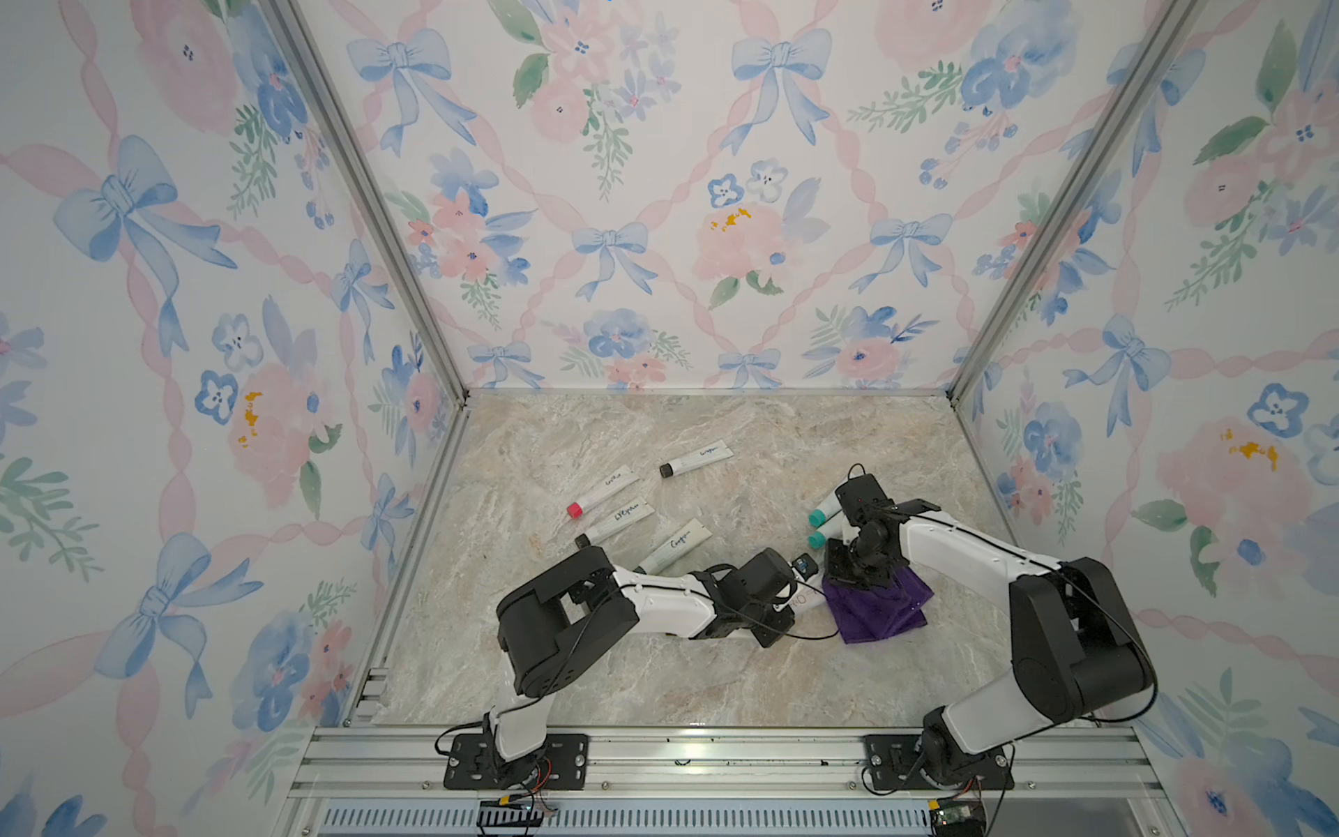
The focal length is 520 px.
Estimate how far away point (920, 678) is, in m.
0.835
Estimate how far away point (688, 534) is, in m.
0.986
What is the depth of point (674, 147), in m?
0.861
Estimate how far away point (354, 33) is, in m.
0.731
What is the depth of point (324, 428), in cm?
79.4
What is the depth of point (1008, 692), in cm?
54.1
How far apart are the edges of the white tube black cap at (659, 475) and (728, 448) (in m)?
0.165
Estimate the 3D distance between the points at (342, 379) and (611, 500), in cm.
50.6
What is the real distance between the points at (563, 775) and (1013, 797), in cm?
63.6
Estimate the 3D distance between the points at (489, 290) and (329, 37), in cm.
43.1
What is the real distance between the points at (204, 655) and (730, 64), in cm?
102.9
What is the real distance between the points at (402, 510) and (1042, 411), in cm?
126.1
